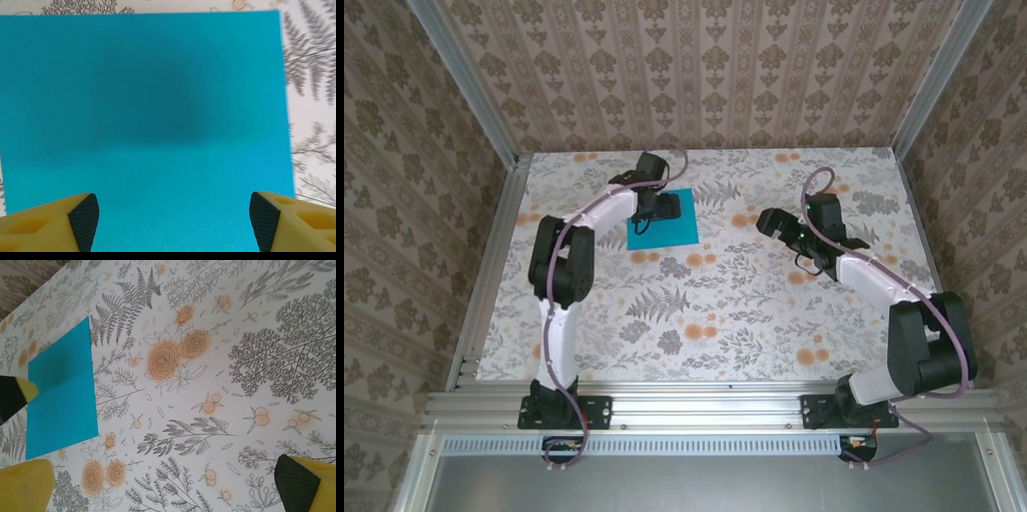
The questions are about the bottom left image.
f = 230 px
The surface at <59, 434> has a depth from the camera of 34.5 cm.
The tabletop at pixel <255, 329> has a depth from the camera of 20.5 cm.
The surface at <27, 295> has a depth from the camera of 52.3 cm.
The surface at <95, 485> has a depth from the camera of 28.2 cm.
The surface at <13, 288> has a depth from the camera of 49.8 cm.
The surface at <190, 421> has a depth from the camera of 22.5 cm.
